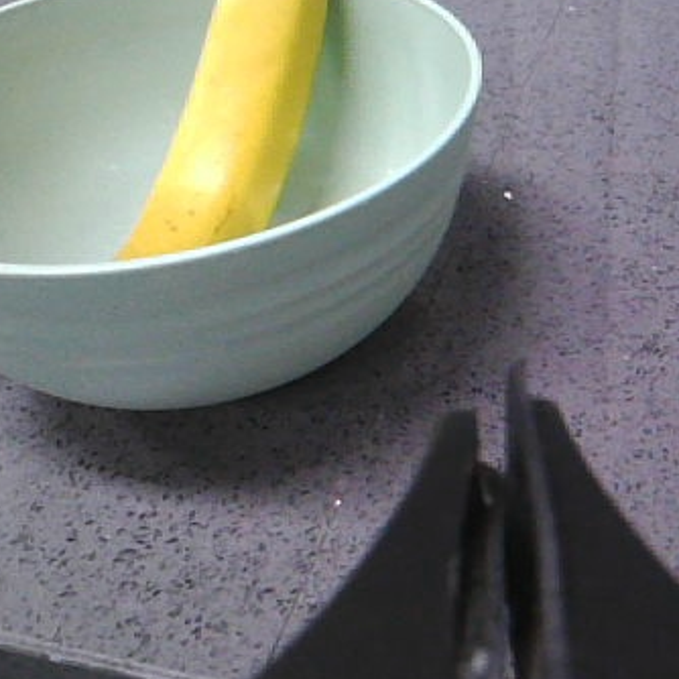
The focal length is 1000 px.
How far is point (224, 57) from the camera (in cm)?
36.1
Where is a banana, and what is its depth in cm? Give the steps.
Location: (218, 183)
Edge pixels: (195, 72), (304, 113)
Size in the image = √((304 − 195)² + (113 − 72)²) = 116 px
Physical size ≈ 4.1 cm
Distance = focal length × physical size / size in the image = 1000 × 4.1 / 116 = 35.3 cm
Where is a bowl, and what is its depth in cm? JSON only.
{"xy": [3, 151], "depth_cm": 36.7}
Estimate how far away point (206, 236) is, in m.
0.34
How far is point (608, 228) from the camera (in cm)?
41.1
